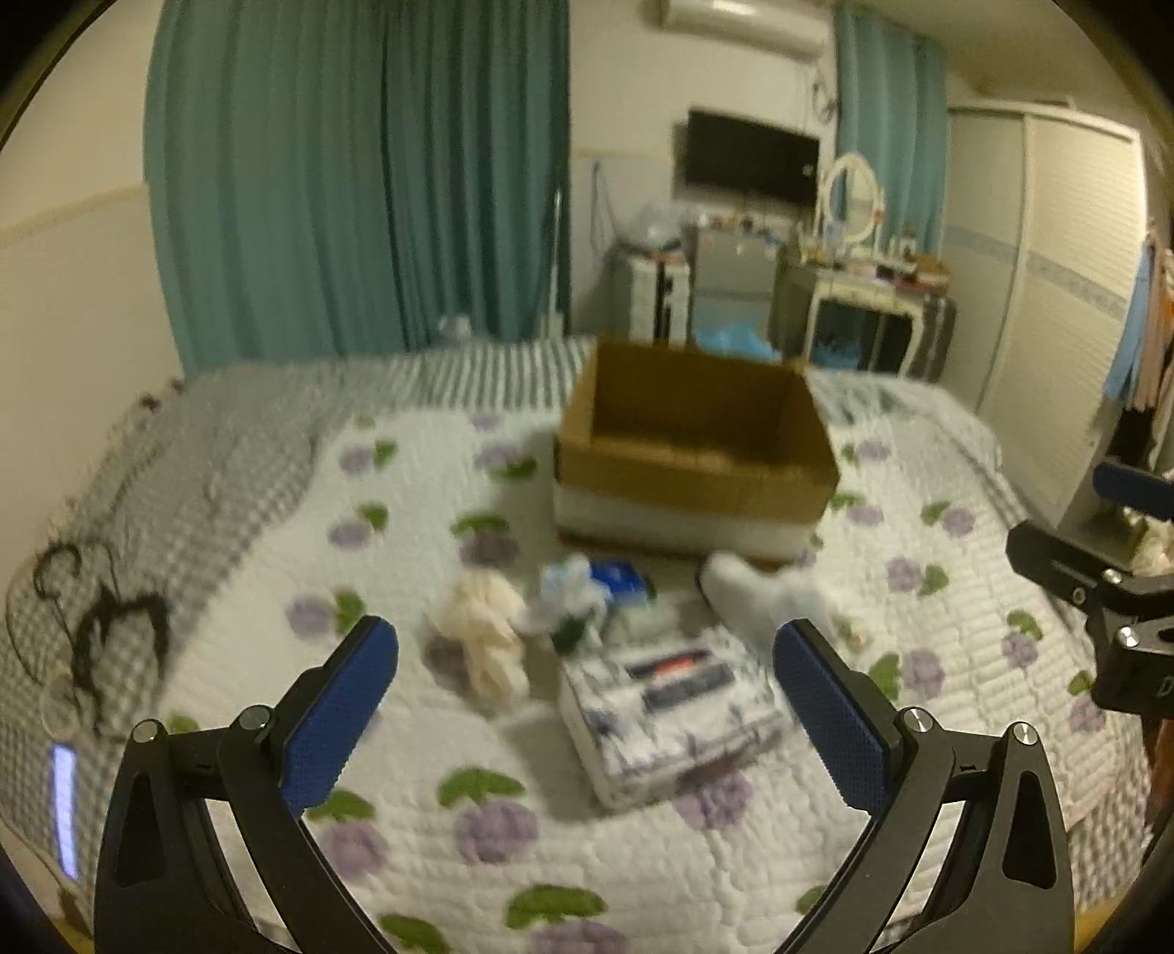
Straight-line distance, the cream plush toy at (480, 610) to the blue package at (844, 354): 91.4 inches.
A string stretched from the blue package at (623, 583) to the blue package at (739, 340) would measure 63.0 inches.
